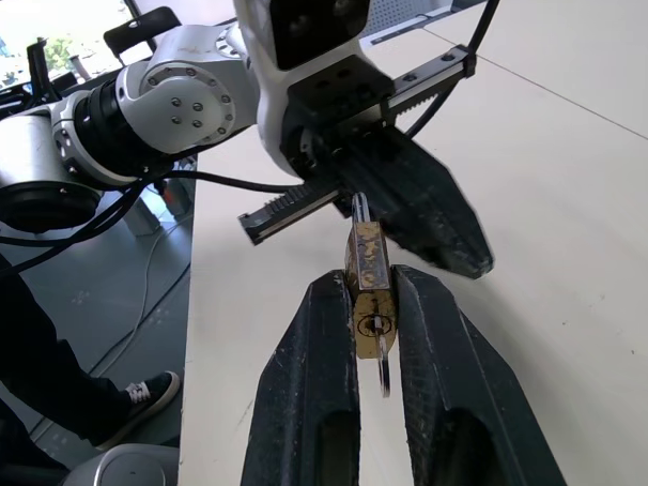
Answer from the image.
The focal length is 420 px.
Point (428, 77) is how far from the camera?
About 17.7 centimeters

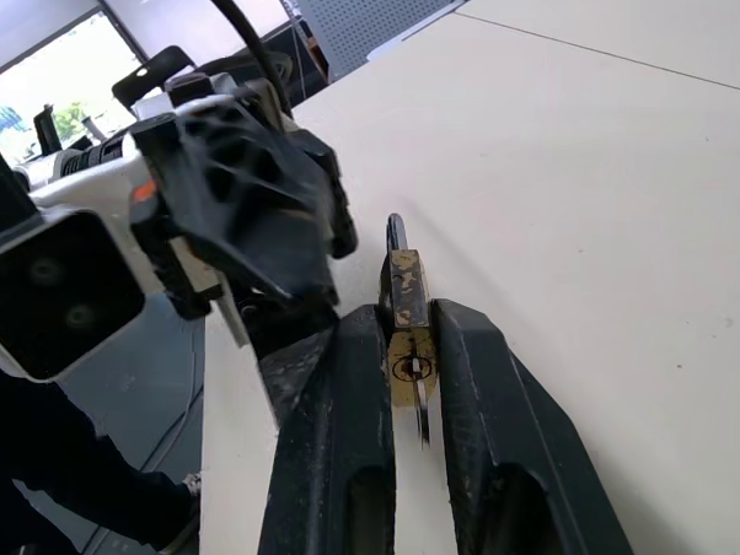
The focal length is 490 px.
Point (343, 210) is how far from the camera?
About 16.3 centimeters

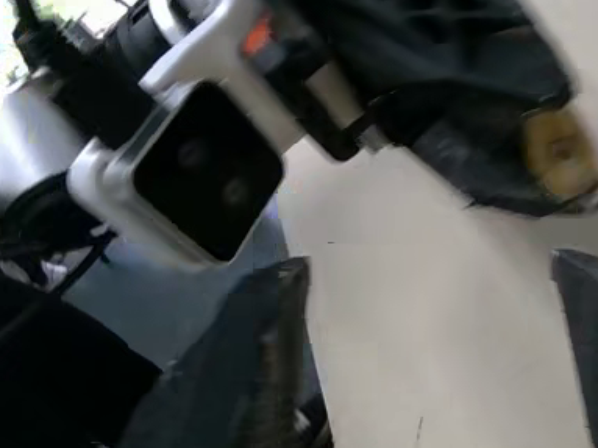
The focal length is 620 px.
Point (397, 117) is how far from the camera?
About 15.3 centimeters

